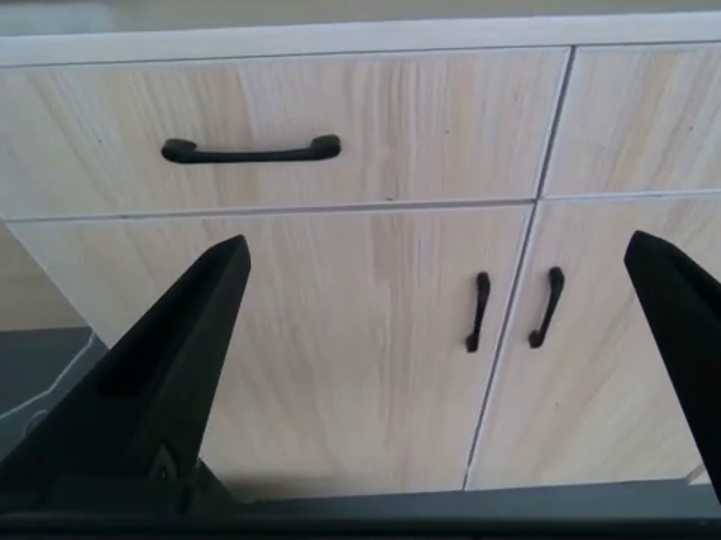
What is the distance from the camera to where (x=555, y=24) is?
312mm

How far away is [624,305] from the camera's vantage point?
0.588 meters

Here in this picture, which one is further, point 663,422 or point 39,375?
point 39,375

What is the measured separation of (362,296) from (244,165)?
0.699 ft

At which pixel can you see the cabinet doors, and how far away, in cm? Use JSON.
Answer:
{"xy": [377, 345], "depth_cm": 64.4}

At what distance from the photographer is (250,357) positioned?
650 mm

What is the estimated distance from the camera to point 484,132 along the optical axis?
37.7cm

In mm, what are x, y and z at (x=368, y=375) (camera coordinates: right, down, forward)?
(14, 149, 697)

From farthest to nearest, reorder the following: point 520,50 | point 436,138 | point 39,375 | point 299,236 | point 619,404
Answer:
point 39,375 > point 619,404 > point 299,236 > point 436,138 > point 520,50

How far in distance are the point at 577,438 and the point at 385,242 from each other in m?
0.684

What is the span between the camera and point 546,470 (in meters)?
1.026

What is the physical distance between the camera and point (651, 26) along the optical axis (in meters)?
0.312

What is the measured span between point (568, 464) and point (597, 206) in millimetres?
764

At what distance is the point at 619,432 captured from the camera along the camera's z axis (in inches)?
36.24

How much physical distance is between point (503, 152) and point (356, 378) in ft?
1.362

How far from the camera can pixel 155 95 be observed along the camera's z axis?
1.150 ft

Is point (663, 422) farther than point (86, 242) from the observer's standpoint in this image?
Yes

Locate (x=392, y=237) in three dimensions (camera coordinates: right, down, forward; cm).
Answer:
(3.3, -3.1, 47.4)
